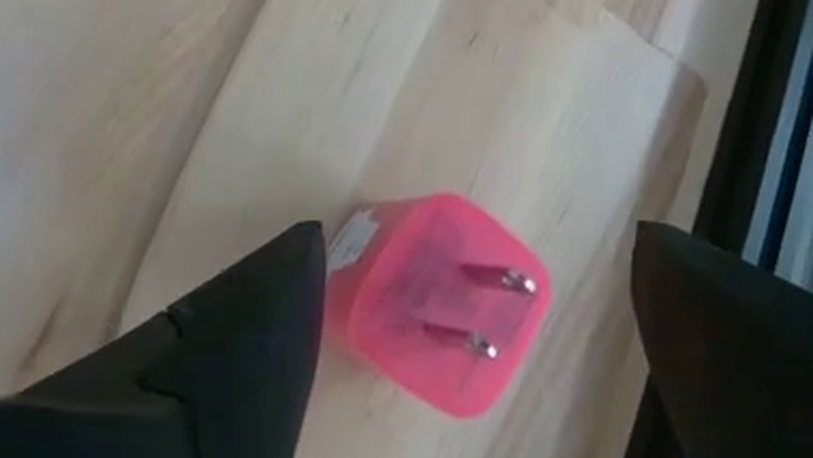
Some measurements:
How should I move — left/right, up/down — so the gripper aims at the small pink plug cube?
0.8 centimetres left, 1.3 centimetres down.
